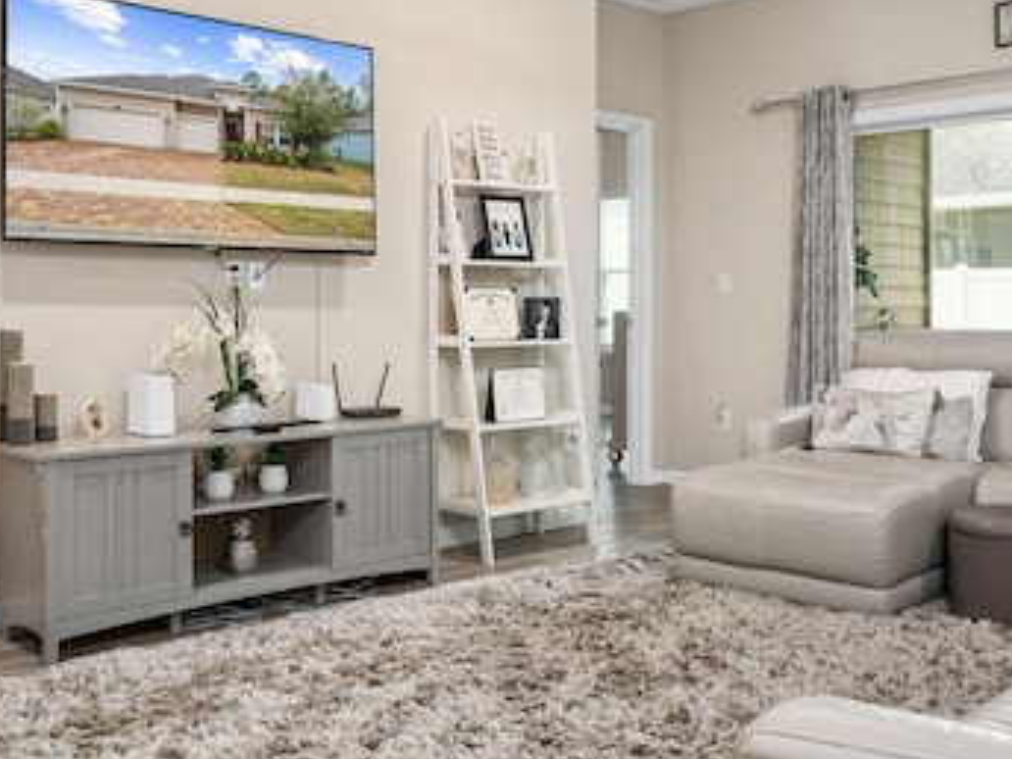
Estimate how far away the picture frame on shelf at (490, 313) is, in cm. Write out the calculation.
Edge pixels: (463, 313), (519, 313)
Physical size ~ 24.9 cm
Size in pixels = 519 - 463 = 56 px
Focal length ~ 1150 px
Distance = focal length * physical size / size in pixels = 1150 * 24.9 / 56 = 511.3 cm
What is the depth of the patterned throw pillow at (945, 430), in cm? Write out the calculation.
Edge pixels: (936, 392), (937, 459)
Physical size ~ 26.2 cm
Size in pixels = sqrt((937 - 936)**2 + (459 - 392)**2) = 67 px
Distance = focal length * physical size / size in pixels = 1150 * 26.2 / 67 = 449.7 cm
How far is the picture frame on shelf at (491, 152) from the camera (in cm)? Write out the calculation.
Edge pixels: (483, 122), (495, 184)
Physical size ~ 27.9 cm
Size in pixels = sqrt((495 - 483)**2 + (184 - 122)**2) = 63 px
Distance = focal length * physical size / size in pixels = 1150 * 27.9 / 63 = 509.3 cm
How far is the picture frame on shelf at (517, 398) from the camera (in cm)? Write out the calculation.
Edge pixels: (488, 395), (546, 395)
Physical size ~ 26.2 cm
Size in pixels = 546 - 488 = 58 px
Distance = focal length * physical size / size in pixels = 1150 * 26.2 / 58 = 519.5 cm
